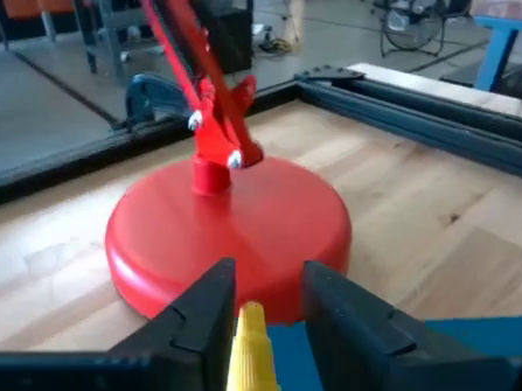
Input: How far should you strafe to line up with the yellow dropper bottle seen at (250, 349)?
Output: 8 millimeters left
